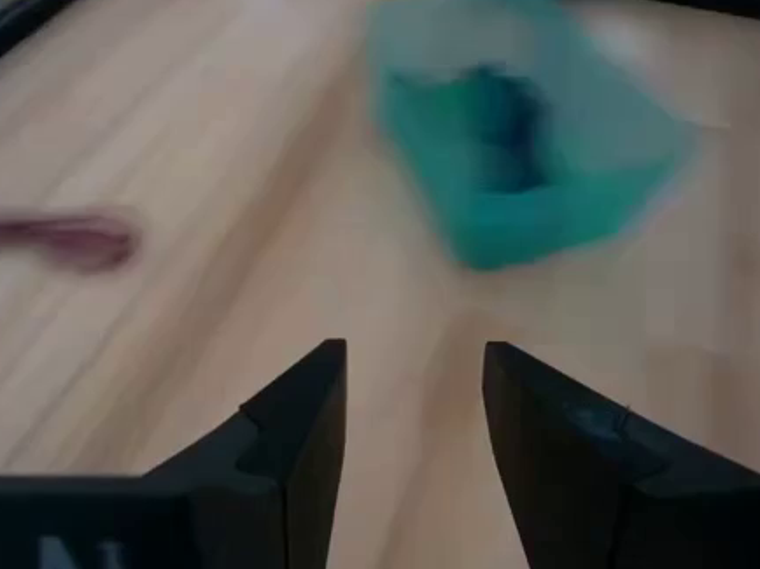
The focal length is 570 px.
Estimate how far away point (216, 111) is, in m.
0.399
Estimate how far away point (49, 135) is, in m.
0.379
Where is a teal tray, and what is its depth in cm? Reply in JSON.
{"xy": [499, 23], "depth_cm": 38.9}
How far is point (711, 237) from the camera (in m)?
0.341
